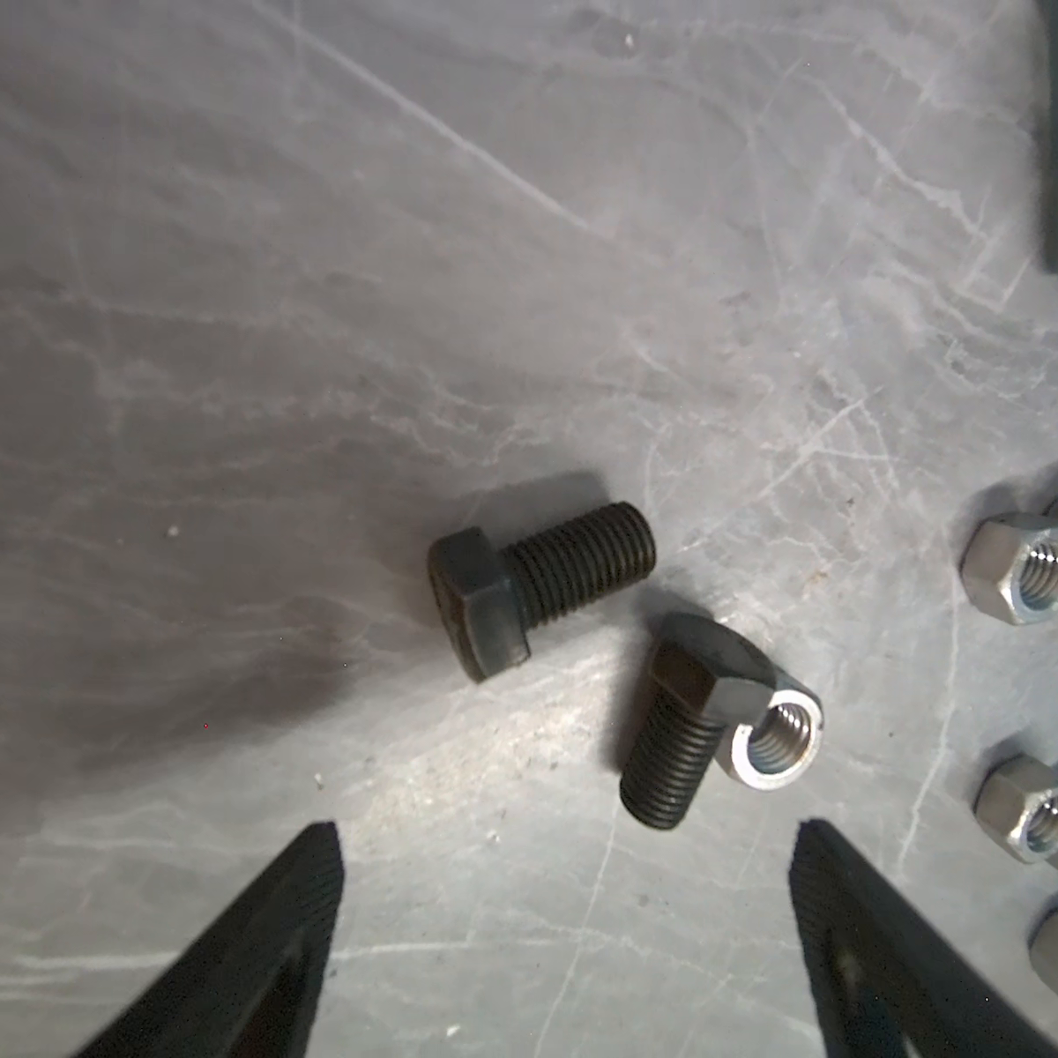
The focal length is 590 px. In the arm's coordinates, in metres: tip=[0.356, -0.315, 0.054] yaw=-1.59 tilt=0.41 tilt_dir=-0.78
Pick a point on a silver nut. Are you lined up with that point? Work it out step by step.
Silver nut: pixel (1023, 553)
Going straight down, the gripper lands at: (526, 742)
Offset right in the picture ≈ 0.120 m
Offset up in the picture ≈ 0.034 m
Picture right, in the arm's axes = (cos(yaw), sin(yaw)) = (cos(-1.59), sin(-1.59)) = (-0.019, -1.000)
Picture up, in the arm's axes = (-sin(yaw), cos(yaw)) = (1.000, -0.019)
Move = offset right × picture right + offset up × picture up = 0.120 × (-0.019, -1.000) + 0.034 × (1.000, -0.019) = (0.032, -0.121) m
Target = tip + move = (0.356, -0.315) + (0.032, -0.121) = (0.388, -0.436) m
Distance to move = √(0.032² + (-0.121)²) = 0.125 m
Lined up (within 0.02 m)? 0.125 ≥ 0.02, so no
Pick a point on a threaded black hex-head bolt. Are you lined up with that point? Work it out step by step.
Threaded black hex-head bolt: pixel (499, 592)
Going straight down, the gripper lands at: (526, 742)
Offset right in the picture ≈ -0.010 m
Offset up in the picture ≈ 0.039 m
Picture right, in the arm's axes = (cos(yaw), sin(yaw)) = (cos(-1.59), sin(-1.59)) = (-0.019, -1.000)
Picture up, in the arm's axes = (-sin(yaw), cos(yaw)) = (1.000, -0.019)
Move = offset right × picture right + offset up × picture up = -0.010 × (-0.019, -1.000) + 0.039 × (1.000, -0.019) = (0.039, 0.009) m
Target = tip + move = (0.356, -0.315) + (0.039, 0.009) = (0.395, -0.306) m
Distance to move = √(0.039² + 0.009²) = 0.040 m
Lined up (within 0.02 m)? 0.040 ≥ 0.02, so no
